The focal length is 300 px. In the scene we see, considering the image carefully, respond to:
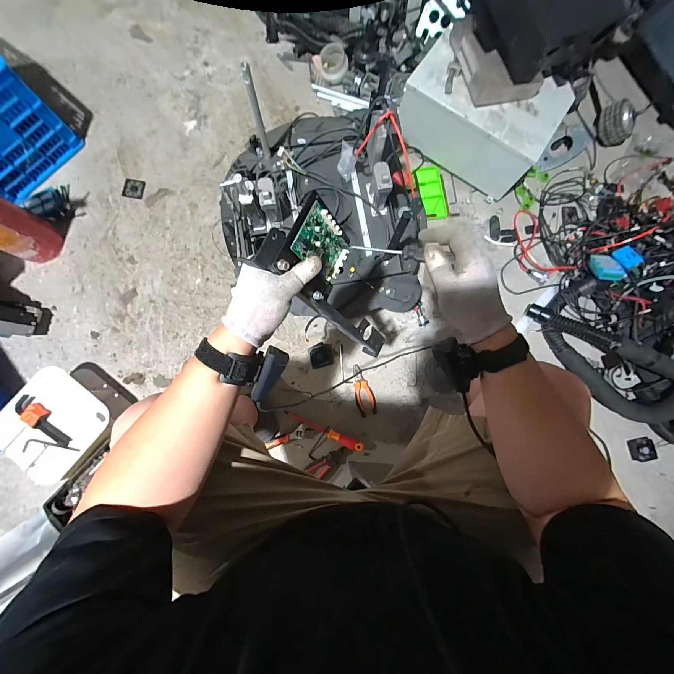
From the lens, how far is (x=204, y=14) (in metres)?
1.09

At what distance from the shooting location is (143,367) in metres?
0.92

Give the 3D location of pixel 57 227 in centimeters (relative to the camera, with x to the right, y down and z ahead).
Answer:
(-88.7, -34.9, 95.4)

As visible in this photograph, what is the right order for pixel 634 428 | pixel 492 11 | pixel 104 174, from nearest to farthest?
pixel 492 11 → pixel 634 428 → pixel 104 174

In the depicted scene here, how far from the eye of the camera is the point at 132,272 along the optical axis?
961 millimetres

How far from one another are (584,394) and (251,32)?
1.49 meters

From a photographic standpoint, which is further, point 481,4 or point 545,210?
point 545,210

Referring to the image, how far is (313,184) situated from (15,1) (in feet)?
4.60

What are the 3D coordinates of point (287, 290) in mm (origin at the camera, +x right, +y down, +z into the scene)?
(-57, -53, 340)

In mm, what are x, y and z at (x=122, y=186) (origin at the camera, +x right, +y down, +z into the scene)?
(-716, -501, 1000)

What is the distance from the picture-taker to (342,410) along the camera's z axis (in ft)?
3.02

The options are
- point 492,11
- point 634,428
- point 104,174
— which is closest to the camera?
point 492,11

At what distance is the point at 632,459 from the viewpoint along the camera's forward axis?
917mm

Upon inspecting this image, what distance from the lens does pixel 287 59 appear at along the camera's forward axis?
108.6 cm

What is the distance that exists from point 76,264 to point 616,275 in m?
1.64

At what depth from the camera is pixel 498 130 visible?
2.719ft

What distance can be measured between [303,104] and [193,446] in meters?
1.21

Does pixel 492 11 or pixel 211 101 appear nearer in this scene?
pixel 492 11

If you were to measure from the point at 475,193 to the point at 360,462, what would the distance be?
957 mm

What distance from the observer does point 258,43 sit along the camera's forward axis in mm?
1070

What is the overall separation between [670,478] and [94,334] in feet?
5.99

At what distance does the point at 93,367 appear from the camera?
2.994 ft
